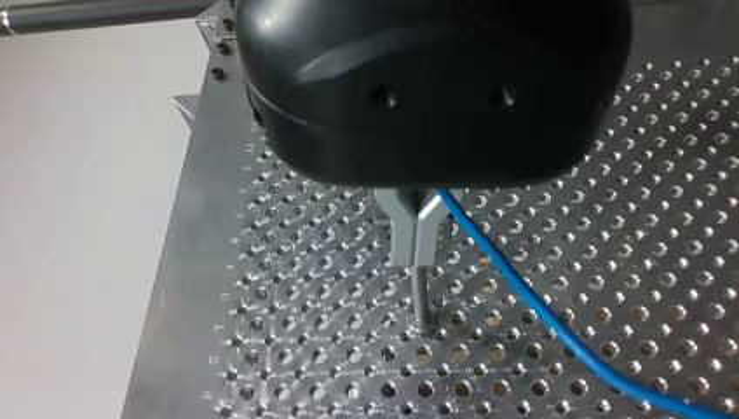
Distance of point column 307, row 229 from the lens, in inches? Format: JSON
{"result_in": 13.7}
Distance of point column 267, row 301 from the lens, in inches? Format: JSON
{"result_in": 12.8}
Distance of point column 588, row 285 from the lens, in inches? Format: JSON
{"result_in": 12.1}
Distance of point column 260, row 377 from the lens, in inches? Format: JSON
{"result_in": 11.9}
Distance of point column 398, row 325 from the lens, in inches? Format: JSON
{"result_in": 12.1}
